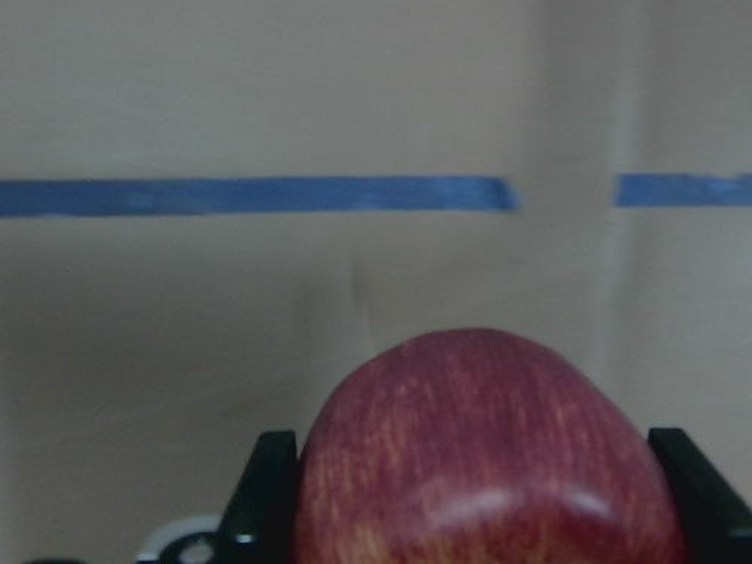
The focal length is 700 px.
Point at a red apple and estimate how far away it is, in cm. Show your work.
Pixel: (465, 449)
Edges: (306, 446), (646, 446)
Size in the image = 646 - 306 = 340 px
Physical size ≈ 7.4 cm
Depth = focal length · physical size / size in the image = 700 · 7.4 / 340 = 15.2 cm
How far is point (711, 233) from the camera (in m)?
0.202
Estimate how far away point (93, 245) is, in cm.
17.9
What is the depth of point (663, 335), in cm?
20.5
